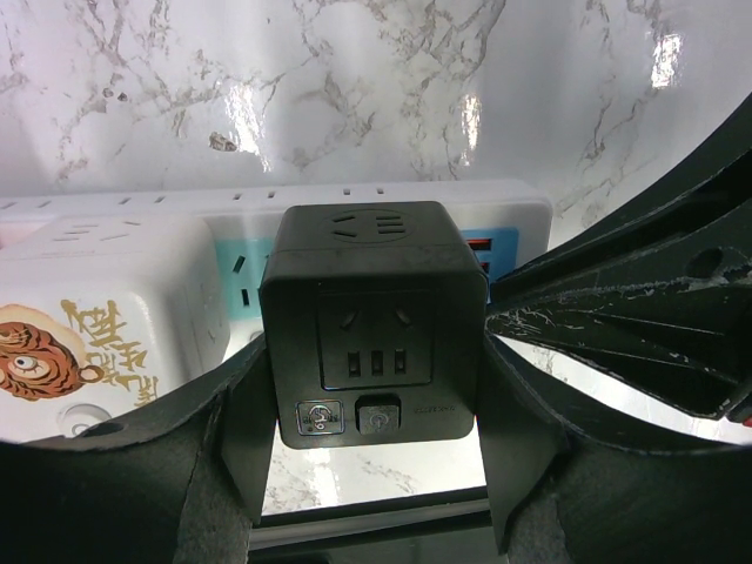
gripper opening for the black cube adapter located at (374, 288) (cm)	5.7
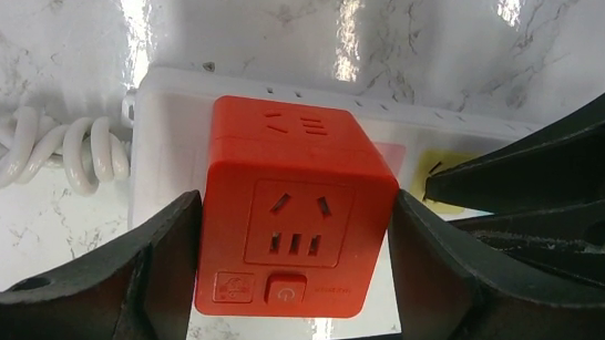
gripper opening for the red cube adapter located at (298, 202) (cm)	5.8
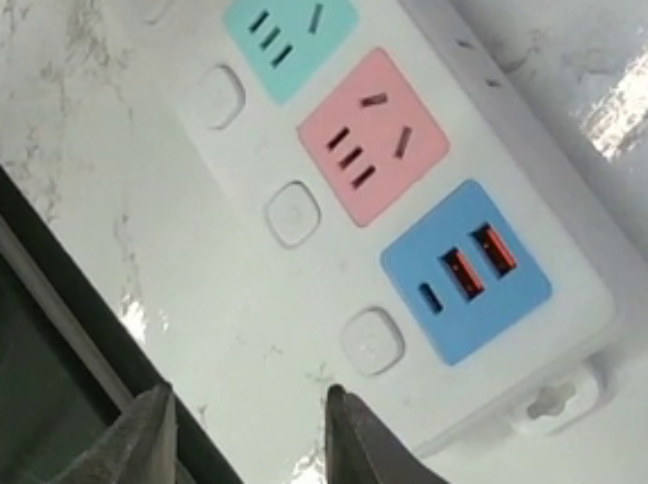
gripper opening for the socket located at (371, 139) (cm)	3.2
